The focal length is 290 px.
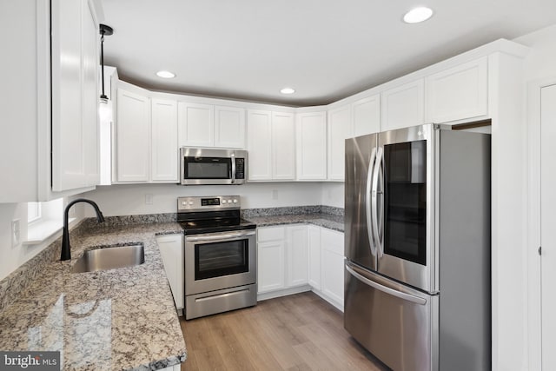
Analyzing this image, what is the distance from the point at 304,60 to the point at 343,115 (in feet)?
3.33

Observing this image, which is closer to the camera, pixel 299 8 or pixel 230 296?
pixel 299 8

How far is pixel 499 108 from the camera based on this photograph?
1.88 meters

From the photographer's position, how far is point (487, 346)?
76.1 inches

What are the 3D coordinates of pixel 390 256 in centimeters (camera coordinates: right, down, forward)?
(78, 49, 203)

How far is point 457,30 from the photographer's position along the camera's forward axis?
6.40 feet

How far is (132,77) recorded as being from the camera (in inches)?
115

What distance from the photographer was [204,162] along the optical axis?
3207 mm

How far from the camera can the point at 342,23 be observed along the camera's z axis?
1.87 metres

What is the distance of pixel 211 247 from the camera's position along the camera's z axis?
117 inches

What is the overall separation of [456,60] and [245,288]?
2784 mm

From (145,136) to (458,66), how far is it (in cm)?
276

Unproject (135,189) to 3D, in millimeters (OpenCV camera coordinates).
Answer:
(-1569, 48, 3227)

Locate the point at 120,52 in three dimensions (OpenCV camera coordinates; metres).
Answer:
(-1.25, -1.05, 2.31)

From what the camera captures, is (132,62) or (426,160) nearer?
(426,160)

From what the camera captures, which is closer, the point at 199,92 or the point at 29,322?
the point at 29,322

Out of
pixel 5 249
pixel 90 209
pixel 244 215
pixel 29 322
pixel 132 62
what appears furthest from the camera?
pixel 244 215

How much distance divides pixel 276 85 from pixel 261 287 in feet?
7.31

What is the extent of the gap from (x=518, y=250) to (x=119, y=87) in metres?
3.43

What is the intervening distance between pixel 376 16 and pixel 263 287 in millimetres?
2759

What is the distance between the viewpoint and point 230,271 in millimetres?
3078

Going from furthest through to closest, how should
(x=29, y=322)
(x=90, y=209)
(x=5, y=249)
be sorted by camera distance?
1. (x=90, y=209)
2. (x=5, y=249)
3. (x=29, y=322)

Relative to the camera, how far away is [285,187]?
4.03 m
